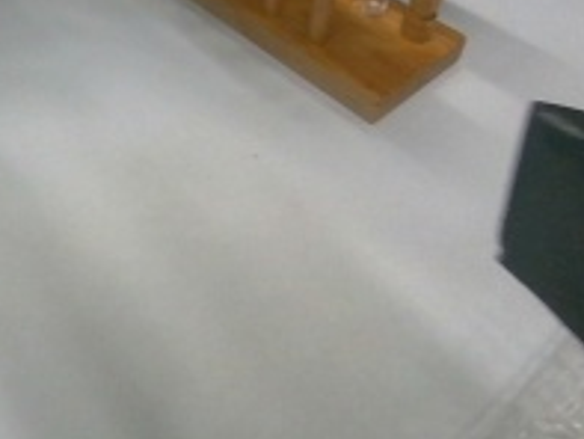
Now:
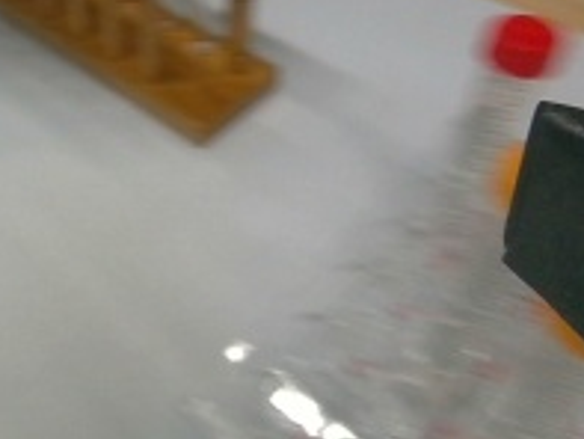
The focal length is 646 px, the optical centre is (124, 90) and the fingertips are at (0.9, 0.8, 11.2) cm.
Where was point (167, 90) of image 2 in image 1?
[332, 54]
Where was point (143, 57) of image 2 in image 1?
[311, 14]
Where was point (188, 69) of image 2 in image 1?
[355, 32]
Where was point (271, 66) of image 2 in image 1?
[459, 35]
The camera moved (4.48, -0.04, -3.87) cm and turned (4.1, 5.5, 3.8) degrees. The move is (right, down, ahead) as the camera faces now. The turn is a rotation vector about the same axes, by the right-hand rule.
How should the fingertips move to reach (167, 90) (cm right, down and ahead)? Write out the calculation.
Same point in image 1: (332, 54)
Lens distortion: small
With the camera's turn undone = (332, 54) rotated by (-4.1, -5.5, -3.8) degrees = (264, 89)
Shift in x = 264 - 167 = 97 px
Pixels from centre = 264 - 124 = 140 px
Depth = (focal length * move right - pixels from centre * move ahead) / shift = (646 * 4.48 - 140 * (-3.87)) / 97 = (2894.08 - (-541.8)) / 97 = 3435.88 / 97 = 35.4 cm
Right of the camera = (x - centre x) * depth / focal length = (167 - 124) * 35.4 / 646 = 2.4 cm
Down from the camera = (y - centre y) * depth / focal length = (90 - 90) * 35.4 / 646 = 0.0 cm
From the fingertips = (right, down, depth) - fingertips = (2.4, 0.0, 35.4) - (0.9, 0.8, 11.2) = (1.5, -0.8, 24.2) cm
Between the fingers? no
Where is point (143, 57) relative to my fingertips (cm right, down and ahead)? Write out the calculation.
Same point in image 1: (311, 14)
Lens distortion: small
With the camera's turn undone = (311, 14) rotated by (-4.1, -5.5, -3.8) degrees = (241, 52)
Shift in x = 241 - 143 = 98 px
Pixels from centre = 241 - 124 = 117 px
Depth = (focal length * move right - pixels from centre * move ahead) / shift = (646 * 4.48 - 117 * (-3.87)) / 98 = (2894.08 - (-452.79)) / 98 = 3346.87 / 98 = 34.2 cm
Right of the camera = (x - centre x) * depth / focal length = (143 - 124) * 34.2 / 646 = 1.0 cm
Down from the camera = (y - centre y) * depth / focal length = (57 - 90) * 34.2 / 646 = -1.7 cm
From the fingertips = (right, down, depth) - fingertips = (1.0, -1.7, 34.2) - (0.9, 0.8, 11.2) = (0.1, -2.5, 23.0) cm
Between the fingers? no
